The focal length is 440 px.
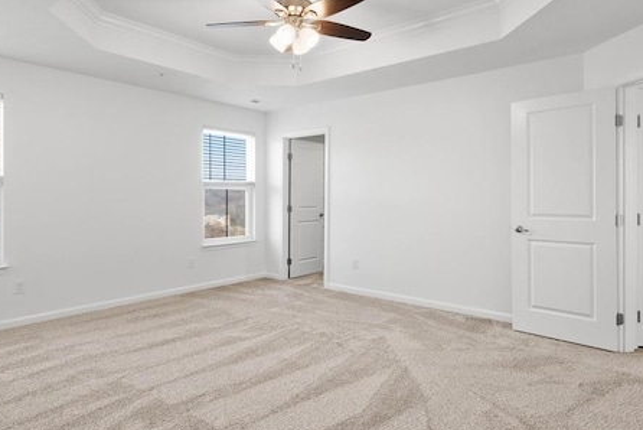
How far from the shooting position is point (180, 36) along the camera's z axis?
4272 millimetres

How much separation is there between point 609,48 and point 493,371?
2759 millimetres

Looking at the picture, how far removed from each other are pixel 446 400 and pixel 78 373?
2.43 meters

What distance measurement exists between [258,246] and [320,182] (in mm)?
1441

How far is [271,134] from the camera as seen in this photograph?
6.50m

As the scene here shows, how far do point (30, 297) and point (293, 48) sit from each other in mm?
3425

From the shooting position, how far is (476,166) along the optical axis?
15.2 ft

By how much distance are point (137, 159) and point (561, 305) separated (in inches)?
179

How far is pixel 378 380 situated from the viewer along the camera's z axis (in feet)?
9.86

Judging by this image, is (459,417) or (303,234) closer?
(459,417)

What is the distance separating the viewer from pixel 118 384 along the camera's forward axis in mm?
2854

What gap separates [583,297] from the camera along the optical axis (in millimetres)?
3808

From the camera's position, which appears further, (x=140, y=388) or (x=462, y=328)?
(x=462, y=328)

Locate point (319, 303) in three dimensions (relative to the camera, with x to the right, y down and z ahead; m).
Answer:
(-0.03, 1.00, 5.08)

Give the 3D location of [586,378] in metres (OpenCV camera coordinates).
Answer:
(1.76, 1.08, 3.09)

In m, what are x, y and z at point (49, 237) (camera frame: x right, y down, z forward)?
(-2.71, 0.22, 4.27)

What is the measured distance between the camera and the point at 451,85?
187 inches

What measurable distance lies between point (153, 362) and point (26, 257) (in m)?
1.95

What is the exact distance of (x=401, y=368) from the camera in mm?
3213

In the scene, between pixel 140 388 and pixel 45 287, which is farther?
pixel 45 287

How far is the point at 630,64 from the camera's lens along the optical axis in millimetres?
3448

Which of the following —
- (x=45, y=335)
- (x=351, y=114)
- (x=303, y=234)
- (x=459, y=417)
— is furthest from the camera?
(x=303, y=234)

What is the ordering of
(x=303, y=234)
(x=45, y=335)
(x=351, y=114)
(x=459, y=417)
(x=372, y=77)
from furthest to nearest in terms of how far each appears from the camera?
1. (x=303, y=234)
2. (x=351, y=114)
3. (x=372, y=77)
4. (x=45, y=335)
5. (x=459, y=417)
